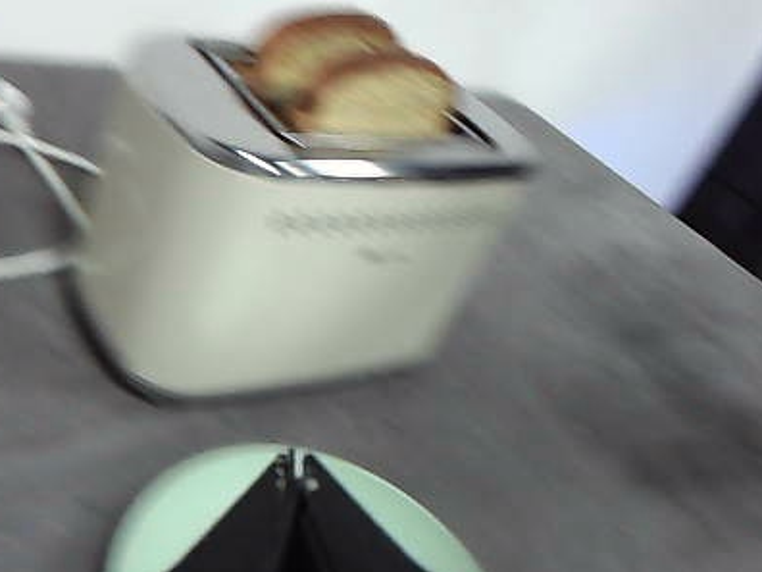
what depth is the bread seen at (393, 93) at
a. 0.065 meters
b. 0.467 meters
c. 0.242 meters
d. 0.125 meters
b
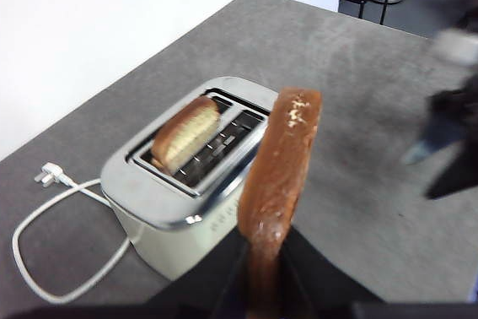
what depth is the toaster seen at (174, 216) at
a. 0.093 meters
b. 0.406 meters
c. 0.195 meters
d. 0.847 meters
b
